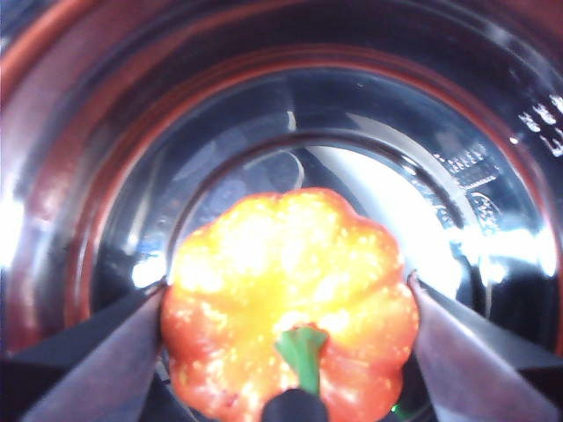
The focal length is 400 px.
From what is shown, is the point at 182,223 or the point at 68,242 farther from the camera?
the point at 182,223

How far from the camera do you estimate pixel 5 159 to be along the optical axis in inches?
3.93

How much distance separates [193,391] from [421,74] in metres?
0.127

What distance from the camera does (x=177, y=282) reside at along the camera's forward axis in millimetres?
109

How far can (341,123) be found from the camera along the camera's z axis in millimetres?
170

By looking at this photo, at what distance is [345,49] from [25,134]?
0.103 m

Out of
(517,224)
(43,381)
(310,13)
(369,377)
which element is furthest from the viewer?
(517,224)

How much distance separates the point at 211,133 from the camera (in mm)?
159

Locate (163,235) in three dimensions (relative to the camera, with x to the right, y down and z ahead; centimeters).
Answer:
(-5.0, 1.0, 15.9)

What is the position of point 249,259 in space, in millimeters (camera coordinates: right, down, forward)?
(-10, 13, 104)

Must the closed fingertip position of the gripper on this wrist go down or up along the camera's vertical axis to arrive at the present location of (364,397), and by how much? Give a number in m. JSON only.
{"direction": "down", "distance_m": 0.022}

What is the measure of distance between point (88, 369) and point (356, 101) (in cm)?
13.0

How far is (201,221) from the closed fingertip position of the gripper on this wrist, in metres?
0.057

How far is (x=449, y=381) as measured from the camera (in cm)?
9.8

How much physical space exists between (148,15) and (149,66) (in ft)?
0.059

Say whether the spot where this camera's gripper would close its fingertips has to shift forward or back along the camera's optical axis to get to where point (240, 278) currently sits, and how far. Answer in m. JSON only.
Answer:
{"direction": "back", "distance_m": 0.031}

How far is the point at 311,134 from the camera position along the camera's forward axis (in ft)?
0.573

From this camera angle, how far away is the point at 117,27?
0.331 feet

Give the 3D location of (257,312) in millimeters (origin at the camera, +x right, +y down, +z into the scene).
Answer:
(-8, 27, 105)

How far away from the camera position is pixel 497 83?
0.133 meters

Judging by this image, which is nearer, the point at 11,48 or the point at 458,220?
the point at 11,48

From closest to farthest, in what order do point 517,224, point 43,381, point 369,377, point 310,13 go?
point 43,381 → point 369,377 → point 310,13 → point 517,224

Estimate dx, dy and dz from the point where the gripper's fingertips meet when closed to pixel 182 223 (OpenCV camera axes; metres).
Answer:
(-0.044, -0.020, 0.031)

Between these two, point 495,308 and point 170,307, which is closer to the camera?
point 170,307

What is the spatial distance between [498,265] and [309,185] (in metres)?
0.085

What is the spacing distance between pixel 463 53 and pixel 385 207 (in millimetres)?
73

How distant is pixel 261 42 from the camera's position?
13.3 cm
